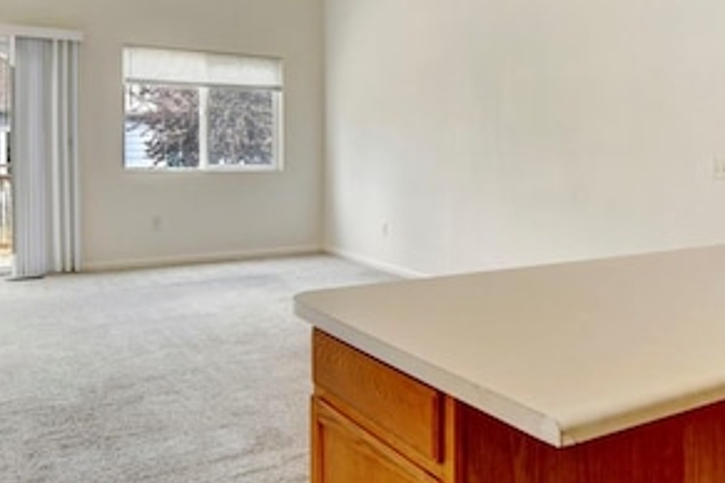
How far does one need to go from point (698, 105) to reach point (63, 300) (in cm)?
488

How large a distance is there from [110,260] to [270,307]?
2472mm

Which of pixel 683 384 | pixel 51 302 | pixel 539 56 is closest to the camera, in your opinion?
pixel 683 384

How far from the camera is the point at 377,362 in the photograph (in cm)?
156

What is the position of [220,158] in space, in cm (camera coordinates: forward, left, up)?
(825, 138, 87)

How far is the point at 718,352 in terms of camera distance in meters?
1.29

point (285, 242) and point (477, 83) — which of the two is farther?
point (285, 242)

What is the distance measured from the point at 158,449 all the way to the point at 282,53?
5.60 metres

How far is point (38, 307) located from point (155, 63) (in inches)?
106

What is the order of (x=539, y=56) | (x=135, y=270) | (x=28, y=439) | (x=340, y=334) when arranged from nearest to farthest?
(x=340, y=334) < (x=28, y=439) < (x=539, y=56) < (x=135, y=270)

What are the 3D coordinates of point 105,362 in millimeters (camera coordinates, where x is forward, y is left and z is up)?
(4710, 1355, -638)

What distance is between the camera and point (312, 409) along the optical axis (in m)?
1.86

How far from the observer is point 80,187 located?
7590mm

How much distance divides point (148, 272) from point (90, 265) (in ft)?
1.71

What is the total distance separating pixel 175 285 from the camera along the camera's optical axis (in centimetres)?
698

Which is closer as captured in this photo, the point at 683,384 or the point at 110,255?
the point at 683,384

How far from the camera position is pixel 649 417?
1.10 m

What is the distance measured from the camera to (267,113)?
8384mm

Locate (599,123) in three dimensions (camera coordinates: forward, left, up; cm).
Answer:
(464, -148, 74)

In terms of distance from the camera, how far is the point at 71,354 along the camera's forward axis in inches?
193

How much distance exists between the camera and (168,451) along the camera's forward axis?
11.0 ft

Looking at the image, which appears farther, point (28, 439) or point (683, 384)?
point (28, 439)

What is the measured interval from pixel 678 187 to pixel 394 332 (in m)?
3.04
